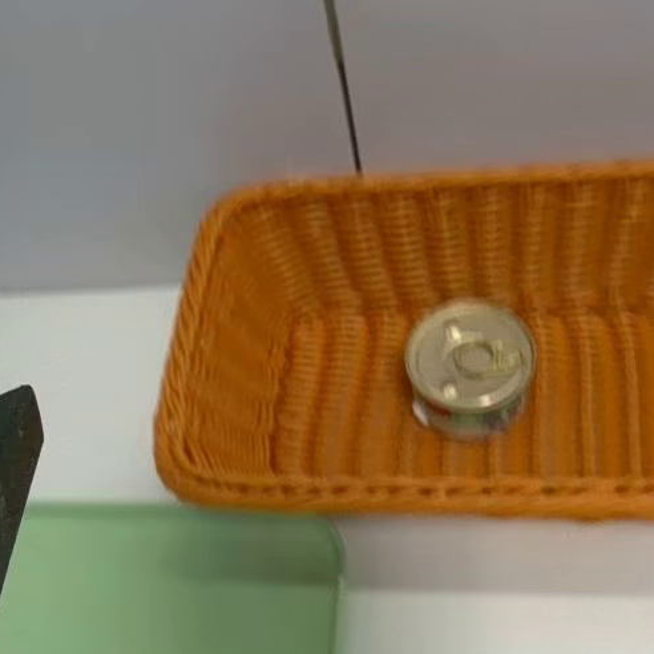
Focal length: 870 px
Input: To centre the orange basket at (636, 254) by extending the frame, which side should I extend, right or left?
A: left
B: right
Output: B
Input: Suppose the image is mirrored across its horizontal midline. Is the orange basket at (636, 254) then right or left of centre?
A: left
B: right
Output: B
